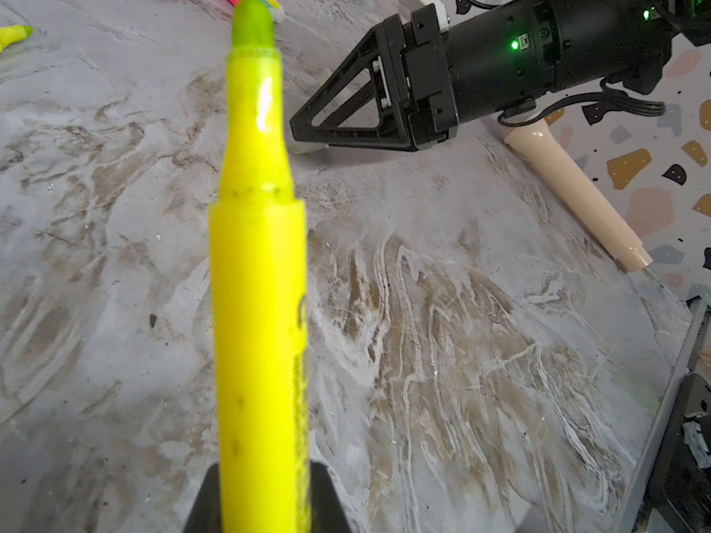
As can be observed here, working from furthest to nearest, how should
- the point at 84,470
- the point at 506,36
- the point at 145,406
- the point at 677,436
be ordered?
the point at 677,436 > the point at 506,36 > the point at 145,406 > the point at 84,470

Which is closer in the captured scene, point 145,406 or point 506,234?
point 145,406

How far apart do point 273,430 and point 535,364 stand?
327 millimetres

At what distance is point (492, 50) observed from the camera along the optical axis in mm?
257

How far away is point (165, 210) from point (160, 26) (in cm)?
18.5

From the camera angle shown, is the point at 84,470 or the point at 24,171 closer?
the point at 84,470

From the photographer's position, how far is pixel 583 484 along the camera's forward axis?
0.305m

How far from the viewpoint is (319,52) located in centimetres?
44.2

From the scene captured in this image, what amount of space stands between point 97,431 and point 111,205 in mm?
111

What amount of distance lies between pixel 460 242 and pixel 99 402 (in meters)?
0.309

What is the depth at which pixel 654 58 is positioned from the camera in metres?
0.258

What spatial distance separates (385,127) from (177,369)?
0.178 metres

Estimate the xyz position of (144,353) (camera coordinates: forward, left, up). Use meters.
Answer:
(0.174, 0.097, -0.037)

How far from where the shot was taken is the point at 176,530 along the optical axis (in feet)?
0.492

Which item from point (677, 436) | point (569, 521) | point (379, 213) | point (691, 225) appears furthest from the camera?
point (691, 225)

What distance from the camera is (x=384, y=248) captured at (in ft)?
1.045

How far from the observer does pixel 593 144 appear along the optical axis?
67.4 cm

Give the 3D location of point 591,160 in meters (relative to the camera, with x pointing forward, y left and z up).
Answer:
(0.680, -0.333, 0.147)

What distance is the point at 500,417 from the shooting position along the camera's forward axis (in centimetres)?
29.3

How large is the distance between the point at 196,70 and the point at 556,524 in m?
0.374

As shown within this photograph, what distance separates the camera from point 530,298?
400 millimetres

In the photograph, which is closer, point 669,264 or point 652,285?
point 652,285

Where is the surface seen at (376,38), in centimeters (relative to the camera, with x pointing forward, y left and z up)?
(24.4, -1.0, 12.4)
